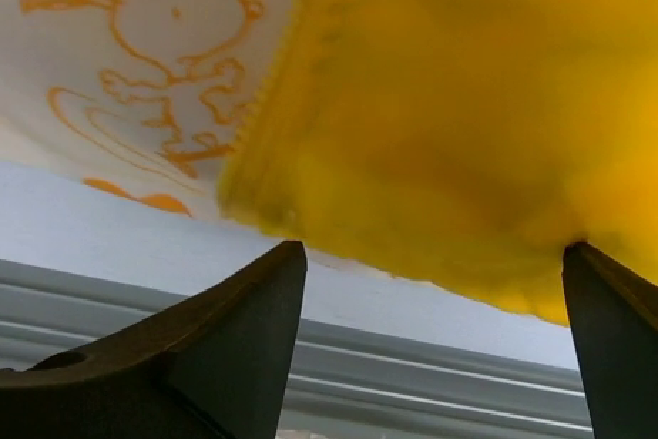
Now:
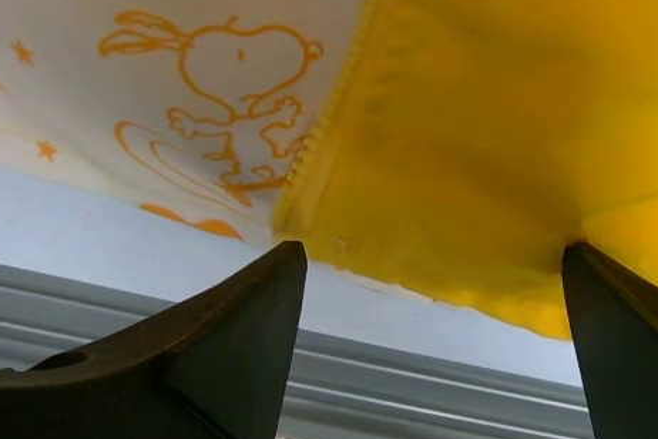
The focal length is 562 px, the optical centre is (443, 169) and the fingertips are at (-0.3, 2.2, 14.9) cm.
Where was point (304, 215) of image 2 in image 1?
[250, 186]
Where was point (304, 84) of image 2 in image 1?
[245, 46]
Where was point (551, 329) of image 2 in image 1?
[515, 305]
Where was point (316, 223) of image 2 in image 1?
[265, 194]
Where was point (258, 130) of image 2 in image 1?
[198, 94]
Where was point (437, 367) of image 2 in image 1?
[401, 347]
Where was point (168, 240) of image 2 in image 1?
[114, 216]
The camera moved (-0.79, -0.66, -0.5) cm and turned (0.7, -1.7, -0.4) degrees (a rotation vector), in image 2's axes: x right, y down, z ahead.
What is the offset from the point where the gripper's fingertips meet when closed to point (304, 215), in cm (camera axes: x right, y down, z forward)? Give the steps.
Match in image 1: (250, 186)
Lens distortion: small
Corrected for the turn = (250, 186) rotated by (-0.7, 1.7, 0.4) degrees = (268, 191)
Disparity in x = 268 − 304 = -36 px
Pixels from centre = 268 − 443 = -175 px
Depth = (focal length × move right − pixels from centre × move ahead) / disparity = (562 × (-0.79) − (-175) × (-0.5)) / (-36) = (-443.98 − 87.5) / (-36) = -531.48 / (-36) = 14.8 cm
Right of the camera = (x − centre x) × depth / focal length = (304 − 443) × 14.8 / 562 = -3.7 cm
Down from the camera = (y − centre y) × depth / focal length = (215 − 169) × 14.8 / 562 = 1.2 cm
Offset = (right, down, depth) − fingertips = (-3.7, 1.2, 14.8) − (-0.3, 2.2, 14.9) = (-3.4, -1.0, -0.1) cm
Between the fingers? maybe
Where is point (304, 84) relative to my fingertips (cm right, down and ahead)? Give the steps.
Match in image 1: (245, 46)
Lens distortion: small
Corrected for the turn = (245, 46) rotated by (-0.7, 1.7, 0.4) degrees = (265, 53)
Disparity in x = 265 − 304 = -39 px
Pixels from centre = 265 − 443 = -178 px
Depth = (focal length × move right − pixels from centre × move ahead) / disparity = (562 × (-0.79) − (-178) × (-0.5)) / (-39) = (-443.98 − 89) / (-39) = -532.98 / (-39) = 13.7 cm
Right of the camera = (x − centre x) × depth / focal length = (304 − 443) × 13.7 / 562 = -3.4 cm
Down from the camera = (y − centre y) × depth / focal length = (84 − 169) × 13.7 / 562 = -2.1 cm
Offset = (right, down, depth) − fingertips = (-3.4, -2.1, 13.7) − (-0.3, 2.2, 14.9) = (-3.1, -4.3, -1.2) cm
Between the fingers? no
